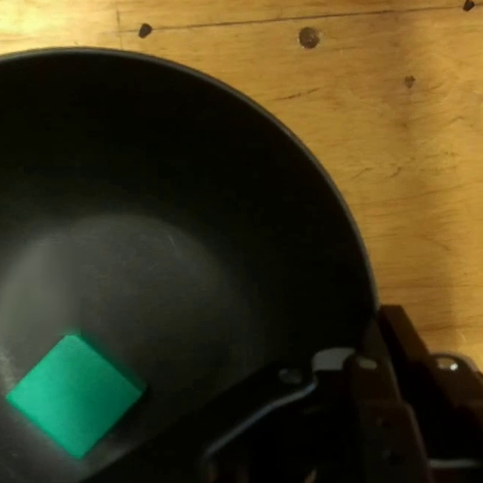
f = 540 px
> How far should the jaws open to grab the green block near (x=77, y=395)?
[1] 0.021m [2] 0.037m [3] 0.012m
[2] 0.037m
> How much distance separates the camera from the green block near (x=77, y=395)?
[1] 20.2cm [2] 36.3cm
[1] 20.2cm
